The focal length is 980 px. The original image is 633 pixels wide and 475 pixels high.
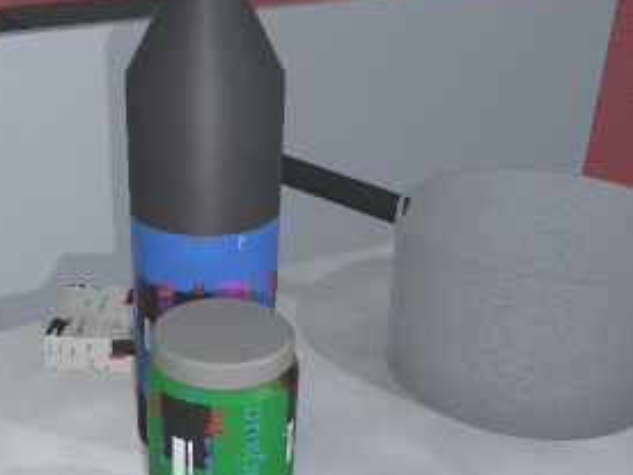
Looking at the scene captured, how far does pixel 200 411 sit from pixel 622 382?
0.307 metres

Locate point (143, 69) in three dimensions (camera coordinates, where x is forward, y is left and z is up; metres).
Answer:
(0.518, 0.091, 0.087)

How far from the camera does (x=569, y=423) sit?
25.34 inches

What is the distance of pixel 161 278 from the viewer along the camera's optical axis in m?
0.551

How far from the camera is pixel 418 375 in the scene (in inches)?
26.63

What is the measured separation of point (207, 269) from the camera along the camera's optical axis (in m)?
0.544

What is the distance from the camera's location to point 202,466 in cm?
47.1

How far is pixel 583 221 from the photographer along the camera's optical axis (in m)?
0.781

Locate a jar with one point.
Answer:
[221,434]

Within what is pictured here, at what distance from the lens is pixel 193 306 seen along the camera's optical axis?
0.505 metres

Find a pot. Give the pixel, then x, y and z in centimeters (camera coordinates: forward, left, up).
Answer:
[517,324], at (61.7, -12.2, -5.5)

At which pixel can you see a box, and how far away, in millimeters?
(92, 331), 690 millimeters

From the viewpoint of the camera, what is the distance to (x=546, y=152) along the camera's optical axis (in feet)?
4.949

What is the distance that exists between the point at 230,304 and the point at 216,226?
0.049m

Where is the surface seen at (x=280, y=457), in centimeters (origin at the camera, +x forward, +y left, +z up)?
(48.8, 1.8, -11.1)
